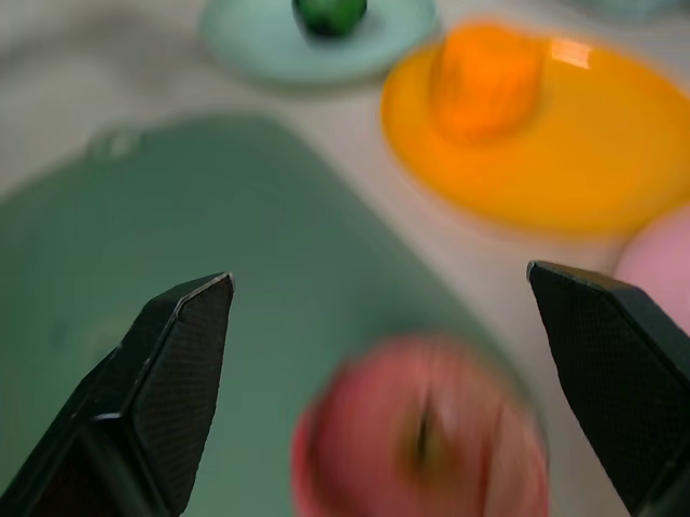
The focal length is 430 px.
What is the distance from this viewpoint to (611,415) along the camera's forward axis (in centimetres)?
7.2

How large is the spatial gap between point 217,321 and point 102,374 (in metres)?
0.029

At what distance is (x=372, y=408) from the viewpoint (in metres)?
0.127

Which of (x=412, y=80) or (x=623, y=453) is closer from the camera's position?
(x=623, y=453)

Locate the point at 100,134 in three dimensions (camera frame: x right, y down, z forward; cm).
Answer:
(-16.9, -8.8, 30.0)

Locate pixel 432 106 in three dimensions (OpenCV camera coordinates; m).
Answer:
(0.064, -0.104, 0.290)

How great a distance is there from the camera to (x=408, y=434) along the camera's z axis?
4.79 inches

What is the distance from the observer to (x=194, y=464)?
73 millimetres

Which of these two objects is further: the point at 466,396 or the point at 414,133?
the point at 414,133

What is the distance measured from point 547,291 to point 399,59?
0.282 metres

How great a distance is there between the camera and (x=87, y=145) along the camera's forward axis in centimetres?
29.3

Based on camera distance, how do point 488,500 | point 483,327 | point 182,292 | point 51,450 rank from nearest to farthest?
point 51,450, point 182,292, point 488,500, point 483,327

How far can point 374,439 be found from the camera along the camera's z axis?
0.122m

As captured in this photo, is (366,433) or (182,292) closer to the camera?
(182,292)

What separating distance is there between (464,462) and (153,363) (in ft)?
0.305

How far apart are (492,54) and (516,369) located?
0.632ft

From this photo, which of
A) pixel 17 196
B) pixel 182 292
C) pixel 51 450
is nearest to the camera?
pixel 51 450

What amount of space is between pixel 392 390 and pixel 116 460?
0.283 ft

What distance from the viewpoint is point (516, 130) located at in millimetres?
277

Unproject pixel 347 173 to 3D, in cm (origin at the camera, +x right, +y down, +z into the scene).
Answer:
(0.5, -5.2, 26.7)

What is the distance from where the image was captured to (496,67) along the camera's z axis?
0.852 ft

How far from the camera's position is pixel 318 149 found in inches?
11.03

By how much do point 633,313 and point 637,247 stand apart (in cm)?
17.1
